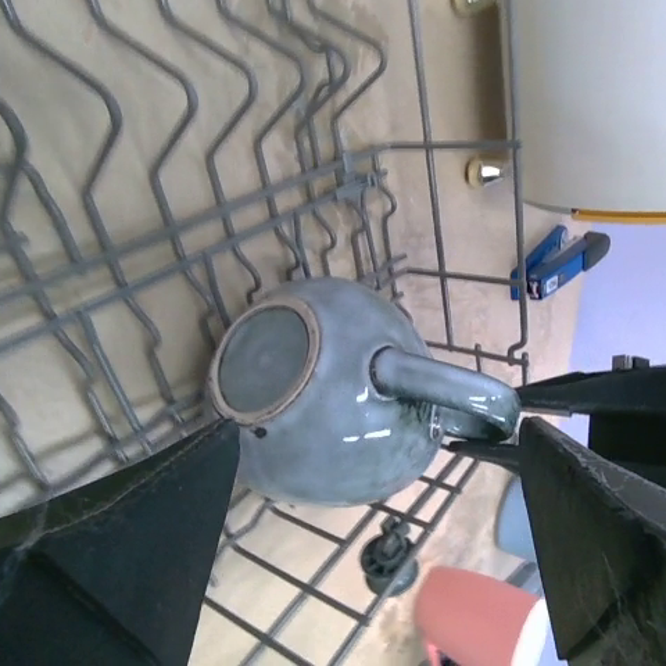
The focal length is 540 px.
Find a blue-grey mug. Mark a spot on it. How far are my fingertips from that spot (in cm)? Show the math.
Where the fingertips would meet: pixel (378, 428), depth: about 14.8 cm
Blue-grey mug: pixel (343, 405), depth: about 19.1 cm
Forward = object depth - fingertip depth = 19.1 - 14.8 = 4.3 cm
Right of the fingertips: about -1.5 cm
Down from the fingertips: about -0.1 cm
Total distance = sqrt(forward^2 + right^2 + down^2) = sqrt(4.3^2 + (-1.5)^2 + (-0.1)^2) = 4.6 cm
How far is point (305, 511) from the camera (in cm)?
34.6
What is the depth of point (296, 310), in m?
0.204
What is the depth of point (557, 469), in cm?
11.3
